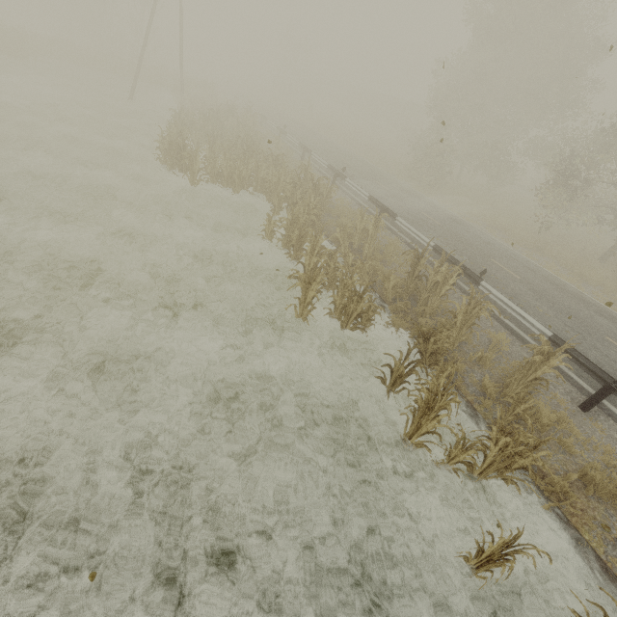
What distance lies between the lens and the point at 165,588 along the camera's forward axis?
12.3 feet

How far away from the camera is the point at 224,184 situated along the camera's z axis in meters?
14.2

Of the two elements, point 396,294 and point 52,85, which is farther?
point 52,85

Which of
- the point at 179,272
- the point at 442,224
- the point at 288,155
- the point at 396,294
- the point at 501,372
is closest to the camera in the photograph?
the point at 501,372

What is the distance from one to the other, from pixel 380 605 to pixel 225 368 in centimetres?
459

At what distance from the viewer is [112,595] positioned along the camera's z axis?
3.61 metres

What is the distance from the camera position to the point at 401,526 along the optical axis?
498 centimetres

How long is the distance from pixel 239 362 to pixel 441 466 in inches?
178

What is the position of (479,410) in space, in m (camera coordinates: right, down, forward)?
(3.87, 2.30, 6.97)

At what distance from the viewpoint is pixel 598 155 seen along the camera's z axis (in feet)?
54.7

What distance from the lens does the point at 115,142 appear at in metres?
16.3

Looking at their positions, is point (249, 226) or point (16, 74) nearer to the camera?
point (249, 226)

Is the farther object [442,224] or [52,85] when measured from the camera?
[52,85]

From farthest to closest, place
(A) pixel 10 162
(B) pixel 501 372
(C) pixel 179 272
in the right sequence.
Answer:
(A) pixel 10 162
(C) pixel 179 272
(B) pixel 501 372

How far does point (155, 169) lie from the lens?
14734mm

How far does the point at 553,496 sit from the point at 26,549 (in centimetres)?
819

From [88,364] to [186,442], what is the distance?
257cm

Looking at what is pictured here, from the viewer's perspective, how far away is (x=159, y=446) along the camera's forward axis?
5047 millimetres

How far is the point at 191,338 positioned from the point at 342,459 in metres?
4.16

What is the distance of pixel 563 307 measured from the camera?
38.3 ft

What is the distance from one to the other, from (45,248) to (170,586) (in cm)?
862

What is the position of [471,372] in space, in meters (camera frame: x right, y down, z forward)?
(4.09, 1.60, 7.72)
